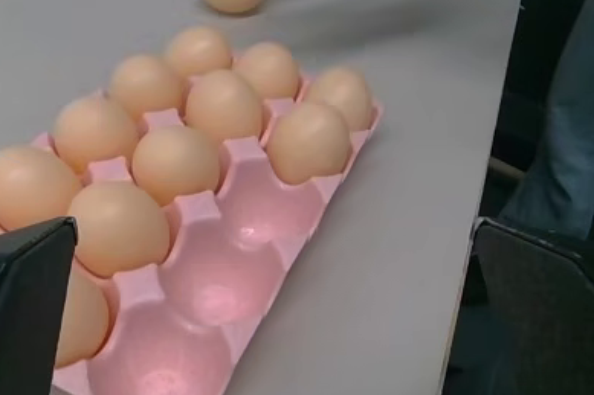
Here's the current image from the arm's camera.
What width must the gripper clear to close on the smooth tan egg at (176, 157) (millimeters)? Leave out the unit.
39

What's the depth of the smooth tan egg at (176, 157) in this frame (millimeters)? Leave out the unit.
256

